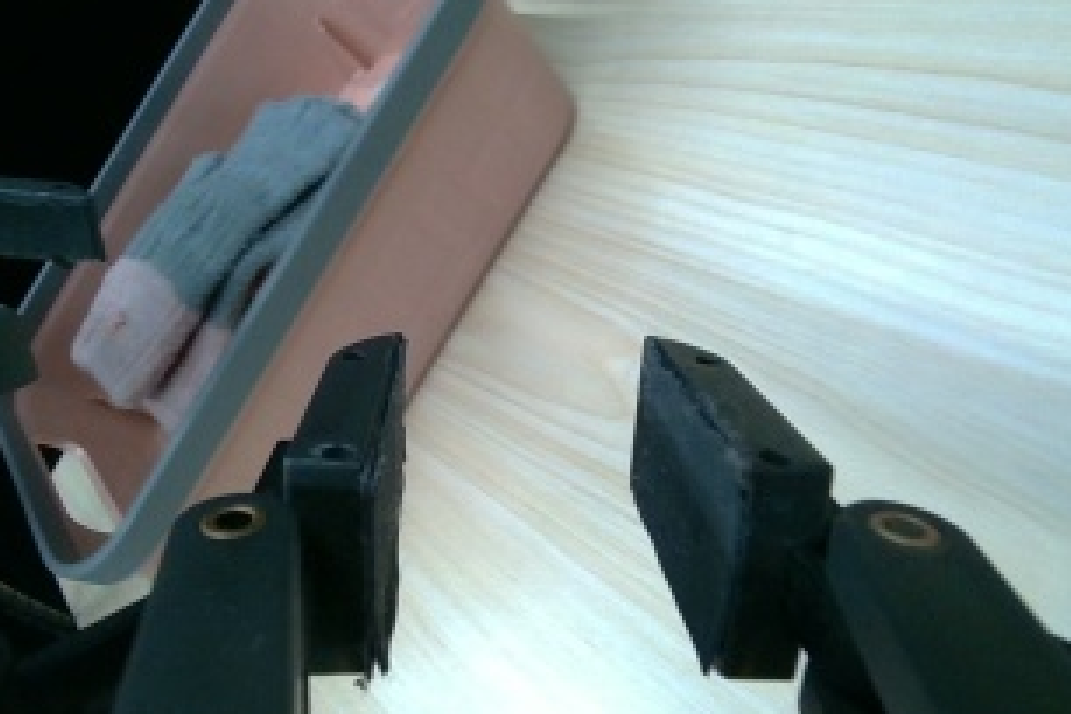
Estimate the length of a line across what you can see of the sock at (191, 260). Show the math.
Physical size: about 15.0 cm
Endpoints: (95, 382), (320, 100)
Apparent size = sqrt((320 - 95)^2 + (382 - 100)^2) = 361 px
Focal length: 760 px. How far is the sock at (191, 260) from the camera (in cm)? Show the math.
Depth = focal length * physical size / apparent size = 760 * 15.0 / 361 = 31.6 cm
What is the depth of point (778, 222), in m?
0.240
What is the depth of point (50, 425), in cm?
36.5
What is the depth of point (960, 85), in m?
0.220
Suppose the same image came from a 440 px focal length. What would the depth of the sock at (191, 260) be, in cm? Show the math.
Depth = focal length * physical size / apparent size = 440 * 15.0 / 361 = 18.3 cm
